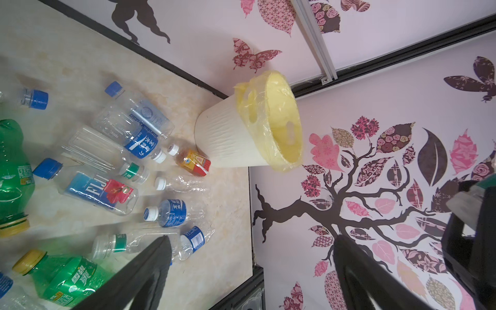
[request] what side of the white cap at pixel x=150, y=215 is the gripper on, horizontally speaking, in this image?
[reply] right
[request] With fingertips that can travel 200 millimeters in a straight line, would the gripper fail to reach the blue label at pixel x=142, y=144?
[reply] Yes
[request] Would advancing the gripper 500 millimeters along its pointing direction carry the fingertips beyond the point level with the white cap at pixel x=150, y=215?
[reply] Yes
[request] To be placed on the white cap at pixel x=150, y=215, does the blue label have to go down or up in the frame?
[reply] down
